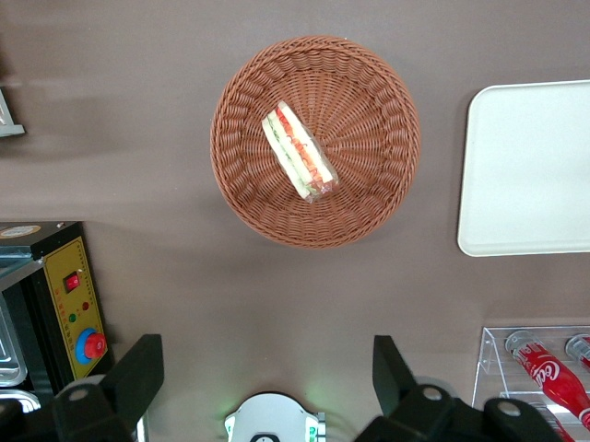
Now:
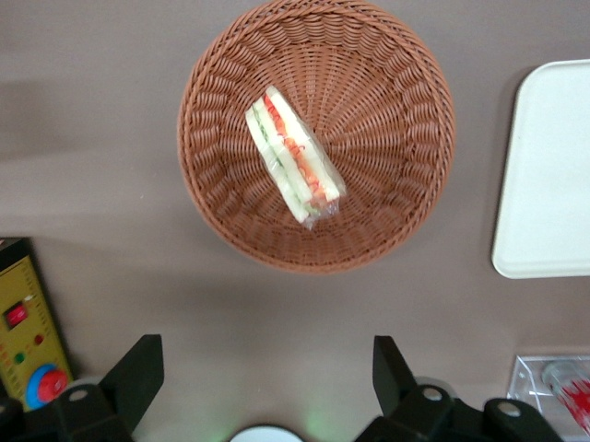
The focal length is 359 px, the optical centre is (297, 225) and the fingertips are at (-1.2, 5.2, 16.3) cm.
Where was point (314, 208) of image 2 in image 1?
[314, 187]
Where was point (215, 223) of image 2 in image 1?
[236, 206]
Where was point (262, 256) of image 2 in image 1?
[272, 233]
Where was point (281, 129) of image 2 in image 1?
[289, 132]
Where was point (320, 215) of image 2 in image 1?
[318, 195]
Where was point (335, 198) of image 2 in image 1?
[329, 180]
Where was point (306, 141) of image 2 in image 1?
[308, 140]
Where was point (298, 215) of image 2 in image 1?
[301, 194]
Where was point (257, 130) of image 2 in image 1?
[271, 133]
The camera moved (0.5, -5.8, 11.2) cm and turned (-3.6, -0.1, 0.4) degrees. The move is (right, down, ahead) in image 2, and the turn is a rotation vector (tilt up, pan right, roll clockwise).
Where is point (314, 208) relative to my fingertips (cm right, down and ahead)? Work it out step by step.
Match in image 1: (314, 187)
Lens distortion: small
Corrected for the turn = (314, 187) rotated by (3.6, 0.1, -0.4) degrees = (314, 164)
Parallax in y = 164 - 208 = -44 px
Pixels from centre = 164 - 225 = -61 px
Depth = (focal length · move down - pixels from centre · move ahead) / parallax = (359 · (-5.8) - (-61) · 11.2) / (-44) = (-2082.2 - (-683.2)) / (-44) = -1399 / (-44) = 31.8 cm
Right of the camera = (x - centre x) · depth / focal length = (314 - 297) · 31.8 / 359 = 1.5 cm
Down from the camera = (y - centre y) · depth / focal length = (208 - 225) · 31.8 / 359 = -1.5 cm
Offset = (right, down, depth) - fingertips = (1.5, -1.5, 31.8) - (-1.2, 5.2, 16.3) = (2.7, -6.7, 15.5) cm
Between the fingers? no
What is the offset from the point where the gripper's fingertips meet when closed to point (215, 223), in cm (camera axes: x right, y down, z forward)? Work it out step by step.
Match in image 1: (236, 206)
Lens distortion: small
Corrected for the turn = (236, 206) rotated by (3.6, 0.1, -0.4) degrees = (236, 184)
Parallax in y = 184 - 223 = -39 px
Pixels from centre = 184 - 225 = -41 px
Depth = (focal length · move down - pixels from centre · move ahead) / parallax = (359 · (-5.8) - (-41) · 11.2) / (-39) = (-2082.2 - (-459.2)) / (-39) = -1623 / (-39) = 41.6 cm
Right of the camera = (x - centre x) · depth / focal length = (215 - 297) · 41.6 / 359 = -9.5 cm
Down from the camera = (y - centre y) · depth / focal length = (223 - 225) · 41.6 / 359 = -0.2 cm
Offset = (right, down, depth) - fingertips = (-9.5, -0.2, 41.6) - (-1.2, 5.2, 16.3) = (-8.3, -5.4, 25.3) cm
Between the fingers? no
